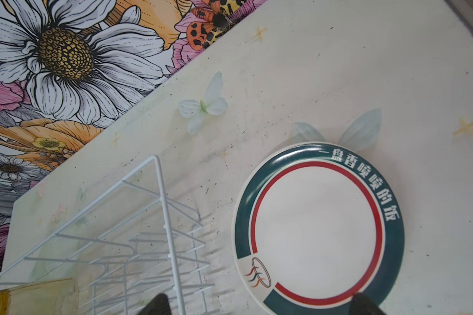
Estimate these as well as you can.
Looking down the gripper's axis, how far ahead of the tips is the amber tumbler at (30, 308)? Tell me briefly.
Something like 6 inches.
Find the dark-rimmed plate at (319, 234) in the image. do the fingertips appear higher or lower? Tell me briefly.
In the image, the fingertips appear lower than the dark-rimmed plate at (319, 234).
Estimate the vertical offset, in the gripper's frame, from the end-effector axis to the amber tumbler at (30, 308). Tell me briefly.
Just 9 inches down.
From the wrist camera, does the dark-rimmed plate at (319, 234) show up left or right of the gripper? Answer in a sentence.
Pretty sure it's right.
